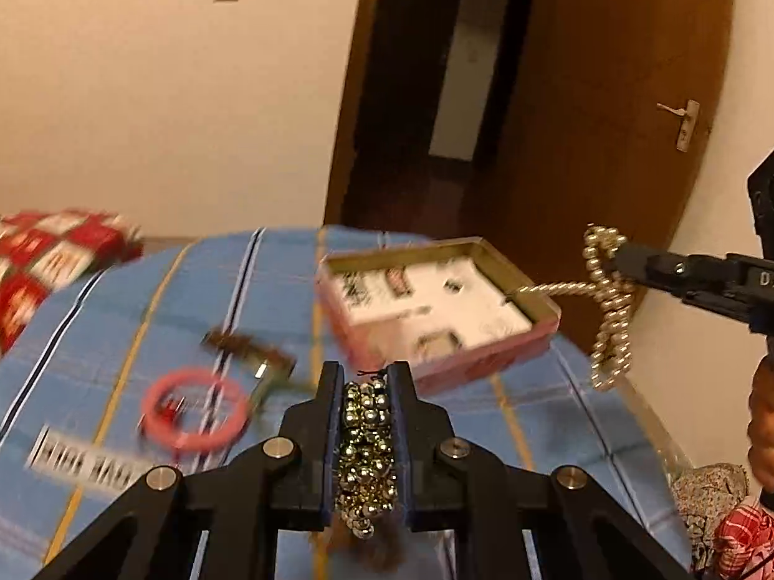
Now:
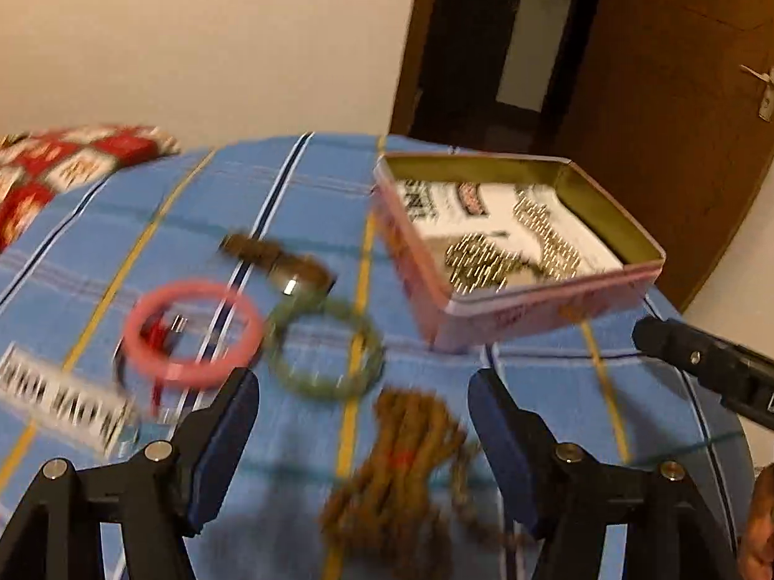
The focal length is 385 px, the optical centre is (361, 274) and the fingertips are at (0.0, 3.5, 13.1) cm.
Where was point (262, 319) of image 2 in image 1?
[247, 397]
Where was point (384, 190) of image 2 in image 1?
[325, 285]
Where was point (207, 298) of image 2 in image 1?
[202, 382]
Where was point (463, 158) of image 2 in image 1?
[389, 251]
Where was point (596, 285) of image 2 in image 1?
[503, 347]
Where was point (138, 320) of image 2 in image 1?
[152, 401]
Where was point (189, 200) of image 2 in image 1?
[171, 300]
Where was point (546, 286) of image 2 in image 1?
[462, 351]
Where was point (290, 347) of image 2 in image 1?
[268, 416]
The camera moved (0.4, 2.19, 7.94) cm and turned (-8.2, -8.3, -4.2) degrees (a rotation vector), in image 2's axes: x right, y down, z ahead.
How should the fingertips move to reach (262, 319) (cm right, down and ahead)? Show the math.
In image 1: (247, 397)
Lens distortion: too large to triangulate
Depth by eye ≈ 21.2 cm
Right of the camera ≈ -5.6 cm
Down from the camera ≈ 2.6 cm
From the fingertips = (right, down, depth) − fingertips = (-5.6, 2.6, 21.2) − (0.0, 3.5, 13.1) = (-5.6, -0.9, 8.1) cm
Would closing now pinch that exact spot? no
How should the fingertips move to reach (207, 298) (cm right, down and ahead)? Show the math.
In image 1: (202, 382)
Lens distortion: too large to triangulate
Depth by eye ≈ 22.0 cm
Right of the camera ≈ -9.4 cm
Down from the camera ≈ 1.4 cm
From the fingertips = (right, down, depth) − fingertips = (-9.4, 1.4, 22.0) − (0.0, 3.5, 13.1) = (-9.4, -2.1, 8.9) cm
Would closing now pinch that exact spot? no
